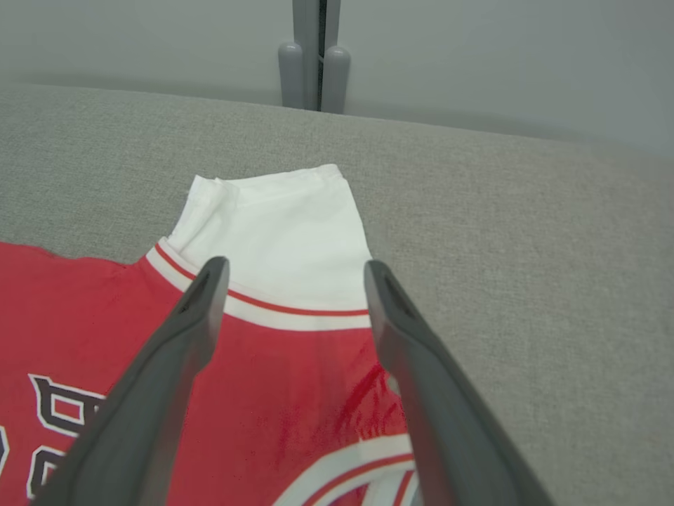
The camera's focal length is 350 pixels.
Is the separation between the vertical post at x=312, y=56 and the camera under 70 cm? Reply YES or NO. Write "N/A" for anything that's not in the picture.
YES
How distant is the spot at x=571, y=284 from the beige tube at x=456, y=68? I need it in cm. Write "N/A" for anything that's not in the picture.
N/A
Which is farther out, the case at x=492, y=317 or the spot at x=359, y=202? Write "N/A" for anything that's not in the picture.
N/A
Give the depth of the spot at x=636, y=454 relative to the camera. I need it in cm.
19.1
